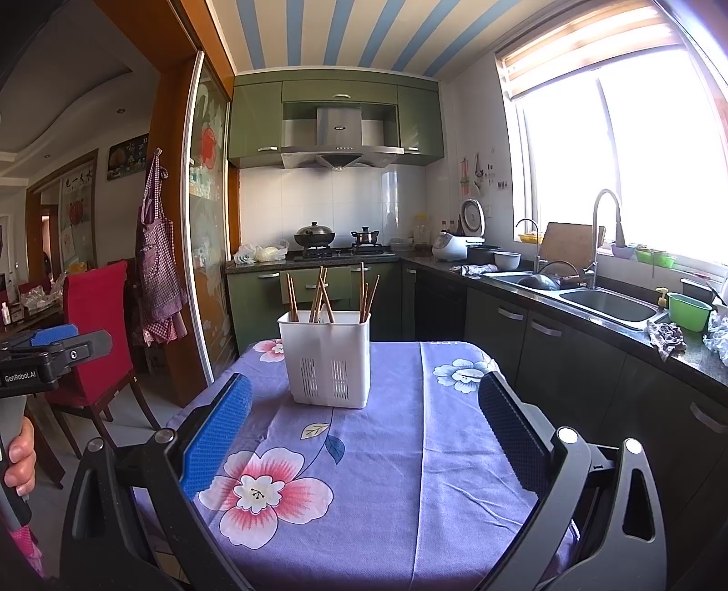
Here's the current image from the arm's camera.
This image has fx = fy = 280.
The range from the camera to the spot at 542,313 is 74.0 cm.
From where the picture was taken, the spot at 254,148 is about 178.4 cm away.
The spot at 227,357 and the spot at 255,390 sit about 146.4 cm from each other.
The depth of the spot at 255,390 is 50.7 cm.
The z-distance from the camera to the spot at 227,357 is 176.3 cm.
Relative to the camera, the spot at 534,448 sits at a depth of 6.3 cm.
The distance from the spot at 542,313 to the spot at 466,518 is 71.3 cm.
